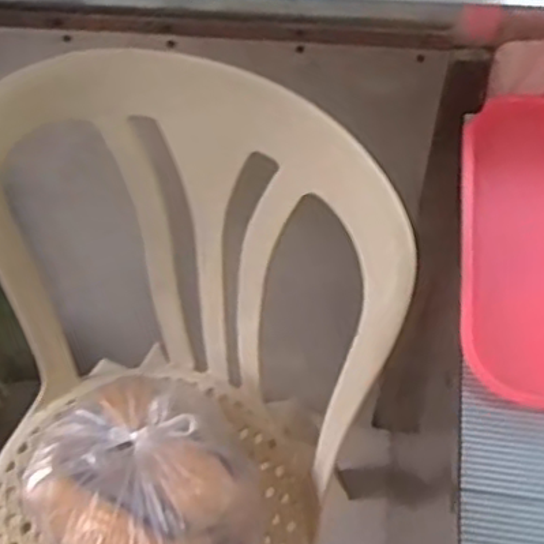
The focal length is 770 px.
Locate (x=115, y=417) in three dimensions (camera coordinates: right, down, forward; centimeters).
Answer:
(-16.9, 15.7, 81.8)

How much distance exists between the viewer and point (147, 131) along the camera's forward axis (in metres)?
0.687

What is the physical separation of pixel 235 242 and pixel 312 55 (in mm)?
185

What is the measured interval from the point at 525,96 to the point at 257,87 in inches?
9.91

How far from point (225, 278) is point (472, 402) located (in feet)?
1.038

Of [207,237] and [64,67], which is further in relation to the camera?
[207,237]

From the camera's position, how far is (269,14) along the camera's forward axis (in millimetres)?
698

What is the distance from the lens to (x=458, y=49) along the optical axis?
26.83 inches

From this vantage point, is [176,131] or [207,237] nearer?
[176,131]

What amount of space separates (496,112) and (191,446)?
0.429 meters

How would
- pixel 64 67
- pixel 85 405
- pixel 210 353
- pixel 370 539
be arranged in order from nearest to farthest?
pixel 64 67, pixel 85 405, pixel 210 353, pixel 370 539

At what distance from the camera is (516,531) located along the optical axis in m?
0.541

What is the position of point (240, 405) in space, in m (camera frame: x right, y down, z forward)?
(-0.038, 0.162, 0.929)

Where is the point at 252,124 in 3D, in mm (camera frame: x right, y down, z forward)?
(-16, -121, 641)

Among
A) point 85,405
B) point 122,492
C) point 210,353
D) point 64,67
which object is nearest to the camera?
point 64,67

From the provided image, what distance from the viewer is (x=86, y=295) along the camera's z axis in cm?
109.0

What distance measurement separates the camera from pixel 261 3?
2.284 feet

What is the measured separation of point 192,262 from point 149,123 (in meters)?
0.168

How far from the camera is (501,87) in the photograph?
70.5 centimetres

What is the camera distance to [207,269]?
31.49 inches

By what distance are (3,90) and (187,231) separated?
0.211 metres

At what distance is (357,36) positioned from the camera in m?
0.692
